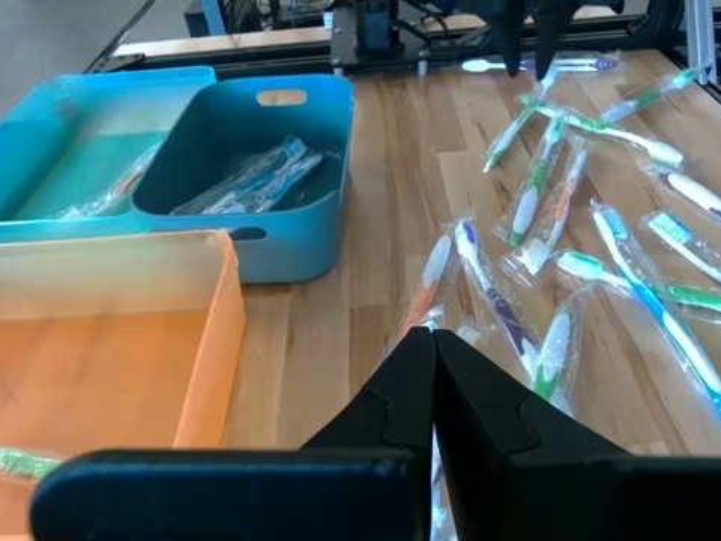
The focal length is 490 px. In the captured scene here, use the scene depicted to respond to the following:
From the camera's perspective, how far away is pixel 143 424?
303 millimetres

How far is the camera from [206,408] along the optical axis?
0.263 metres

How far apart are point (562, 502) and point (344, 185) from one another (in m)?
0.349

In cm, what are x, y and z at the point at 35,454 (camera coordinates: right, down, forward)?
(-19.2, 10.9, 29.5)

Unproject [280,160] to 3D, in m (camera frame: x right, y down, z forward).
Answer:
(-0.073, -0.101, 0.449)

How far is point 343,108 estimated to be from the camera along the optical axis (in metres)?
0.459

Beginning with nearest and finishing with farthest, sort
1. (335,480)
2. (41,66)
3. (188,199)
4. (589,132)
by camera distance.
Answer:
1. (335,480)
2. (188,199)
3. (589,132)
4. (41,66)

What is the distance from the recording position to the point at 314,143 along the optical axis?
1.600 feet

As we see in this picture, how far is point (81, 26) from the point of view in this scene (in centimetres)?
363.2

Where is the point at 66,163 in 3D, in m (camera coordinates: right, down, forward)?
(-0.314, -0.115, 0.535)

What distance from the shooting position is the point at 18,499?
0.910ft

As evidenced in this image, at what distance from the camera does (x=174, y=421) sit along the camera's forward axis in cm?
30.3

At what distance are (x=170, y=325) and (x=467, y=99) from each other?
0.406 metres

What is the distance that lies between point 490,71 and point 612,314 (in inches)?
15.68

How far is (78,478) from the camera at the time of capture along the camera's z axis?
3.5 cm

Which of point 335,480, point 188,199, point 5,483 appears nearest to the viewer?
point 335,480

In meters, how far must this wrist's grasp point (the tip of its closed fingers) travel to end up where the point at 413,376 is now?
0.031

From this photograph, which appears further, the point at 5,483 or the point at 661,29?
the point at 661,29

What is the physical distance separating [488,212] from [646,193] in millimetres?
138

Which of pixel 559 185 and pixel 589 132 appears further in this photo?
pixel 589 132

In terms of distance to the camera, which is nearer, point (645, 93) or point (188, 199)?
point (188, 199)

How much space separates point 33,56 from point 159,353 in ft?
12.725

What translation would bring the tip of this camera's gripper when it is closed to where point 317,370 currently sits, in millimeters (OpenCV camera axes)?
(-44, 45, 210)

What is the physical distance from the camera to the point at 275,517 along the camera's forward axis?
36mm

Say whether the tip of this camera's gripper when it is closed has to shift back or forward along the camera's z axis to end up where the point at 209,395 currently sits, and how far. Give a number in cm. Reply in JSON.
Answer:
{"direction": "forward", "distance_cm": 16.1}

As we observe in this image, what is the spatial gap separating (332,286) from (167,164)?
161 millimetres

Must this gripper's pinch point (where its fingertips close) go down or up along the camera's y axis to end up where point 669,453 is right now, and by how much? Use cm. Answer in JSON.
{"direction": "down", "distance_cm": 7.9}
